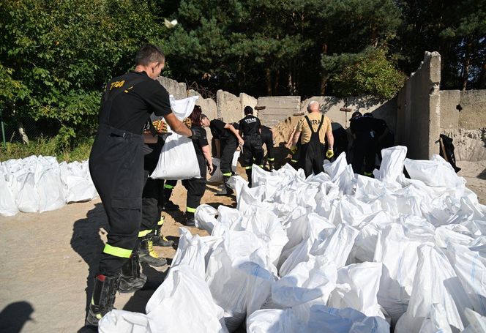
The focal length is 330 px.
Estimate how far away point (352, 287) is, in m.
1.694
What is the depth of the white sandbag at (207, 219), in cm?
300.2
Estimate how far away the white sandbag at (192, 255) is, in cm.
201.2
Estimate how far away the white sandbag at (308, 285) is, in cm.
167.3
